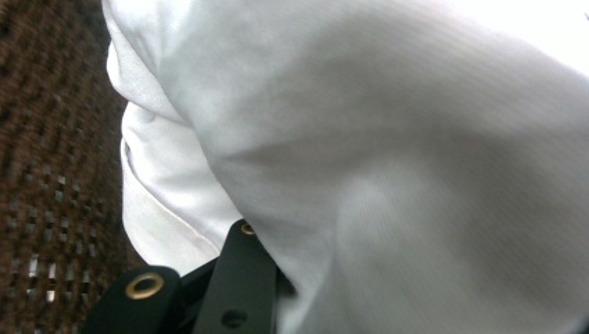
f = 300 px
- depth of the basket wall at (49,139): 16 centimetres.
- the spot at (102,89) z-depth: 23 centimetres.
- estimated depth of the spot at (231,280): 7 centimetres.
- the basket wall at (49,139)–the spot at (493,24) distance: 20 centimetres.
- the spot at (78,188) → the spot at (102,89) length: 9 centimetres.
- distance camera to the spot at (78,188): 18 centimetres.
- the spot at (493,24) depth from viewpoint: 5 centimetres.
